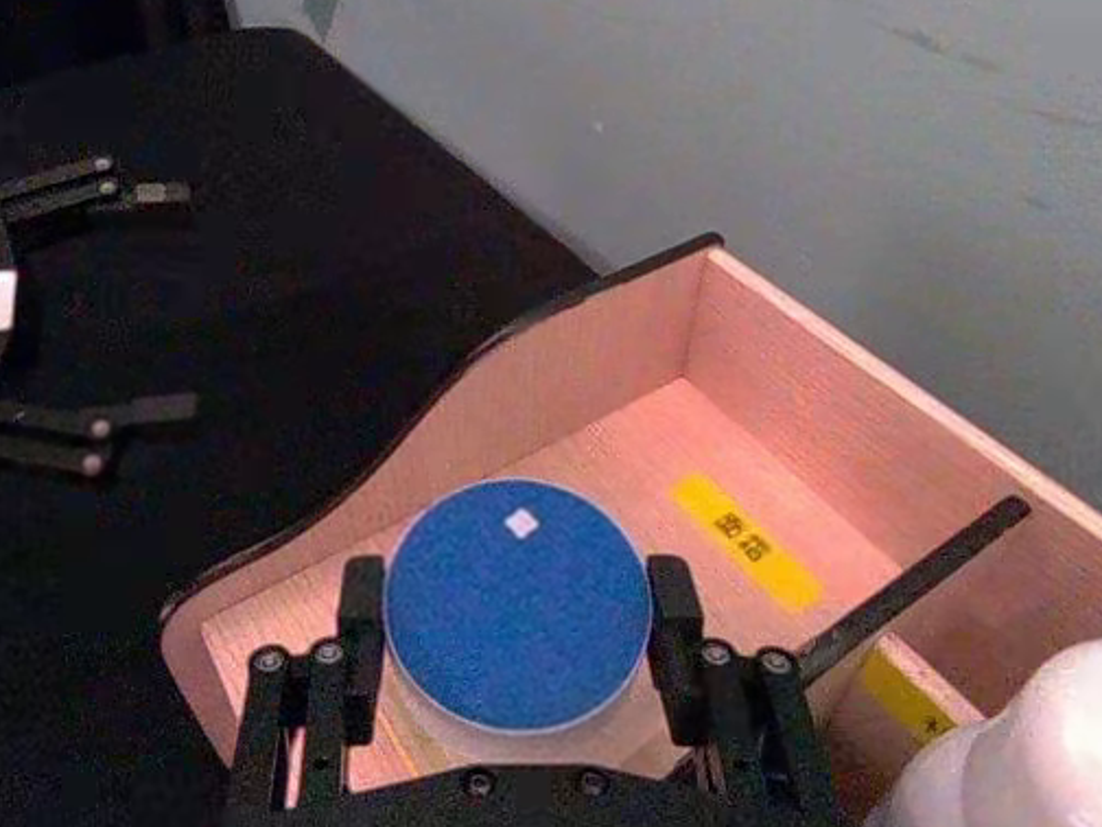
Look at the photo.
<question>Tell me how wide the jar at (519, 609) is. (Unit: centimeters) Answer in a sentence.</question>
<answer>From the image, the width of the jar at (519, 609) is estimated at 4.6 cm.</answer>
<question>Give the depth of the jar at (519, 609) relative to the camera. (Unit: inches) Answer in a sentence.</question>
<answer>From where the picture was taken, the jar at (519, 609) is about 6.0 in away.</answer>
